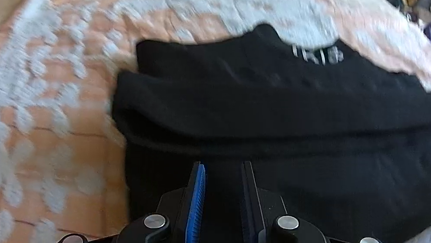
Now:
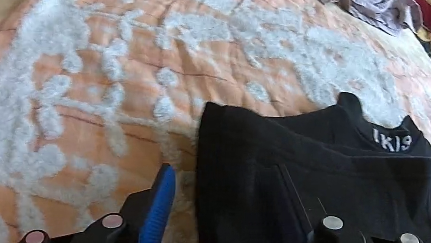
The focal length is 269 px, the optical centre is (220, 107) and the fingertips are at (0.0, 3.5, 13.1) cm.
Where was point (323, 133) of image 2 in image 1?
[233, 50]
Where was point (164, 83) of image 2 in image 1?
[111, 37]
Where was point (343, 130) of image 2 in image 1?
[255, 46]
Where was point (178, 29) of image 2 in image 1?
[124, 8]
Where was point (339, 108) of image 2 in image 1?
[251, 33]
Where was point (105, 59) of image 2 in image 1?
[72, 32]
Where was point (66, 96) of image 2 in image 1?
[49, 54]
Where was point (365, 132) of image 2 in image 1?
[281, 48]
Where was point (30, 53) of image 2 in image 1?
[22, 39]
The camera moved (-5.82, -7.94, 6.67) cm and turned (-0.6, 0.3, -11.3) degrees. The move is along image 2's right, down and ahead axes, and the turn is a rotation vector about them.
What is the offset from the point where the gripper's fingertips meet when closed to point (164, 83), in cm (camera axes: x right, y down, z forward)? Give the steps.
In image 1: (111, 37)
Lens distortion: too large to triangulate
Depth ≈ 19.4 cm
Right of the camera ≈ -4.2 cm
Down from the camera ≈ -1.8 cm
Offset = (right, down, depth) - fingertips = (-4.2, -1.8, 19.4) - (0.0, 3.5, 13.1) = (-4.2, -5.3, 6.3) cm
Between the fingers? no
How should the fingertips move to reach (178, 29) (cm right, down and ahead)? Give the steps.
In image 1: (124, 8)
Lens distortion: too large to triangulate
Depth ≈ 24.8 cm
Right of the camera ≈ -4.1 cm
Down from the camera ≈ -7.5 cm
Offset = (right, down, depth) - fingertips = (-4.1, -7.5, 24.8) - (0.0, 3.5, 13.1) = (-4.1, -11.0, 11.7) cm
Between the fingers? no
